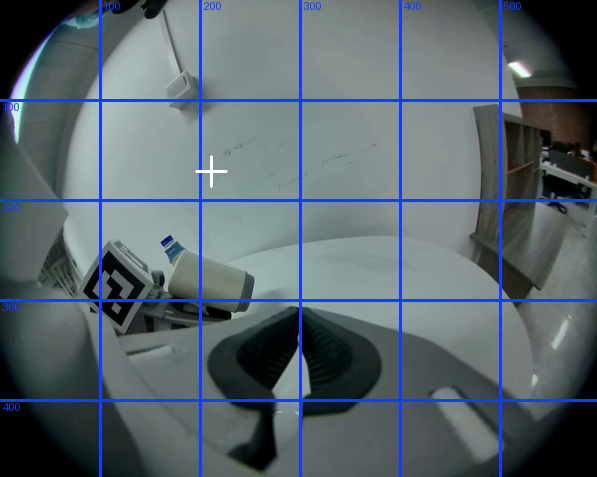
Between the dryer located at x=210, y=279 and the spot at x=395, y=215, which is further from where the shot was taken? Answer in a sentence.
The spot at x=395, y=215 is the more distant one.
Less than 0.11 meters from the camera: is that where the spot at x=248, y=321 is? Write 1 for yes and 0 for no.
1
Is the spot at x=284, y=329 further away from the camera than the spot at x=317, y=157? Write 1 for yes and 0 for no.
0
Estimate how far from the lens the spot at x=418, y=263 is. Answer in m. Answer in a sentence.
I'd say 0.194 meters.
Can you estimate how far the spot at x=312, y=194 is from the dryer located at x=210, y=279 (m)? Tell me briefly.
Around 0.339 meters, point to point.
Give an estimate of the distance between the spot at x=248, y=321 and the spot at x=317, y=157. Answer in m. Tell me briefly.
Close to 0.401 meters.
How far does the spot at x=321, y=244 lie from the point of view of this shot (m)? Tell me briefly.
0.369 meters.
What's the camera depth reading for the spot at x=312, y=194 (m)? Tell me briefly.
Estimated at 0.402 meters.
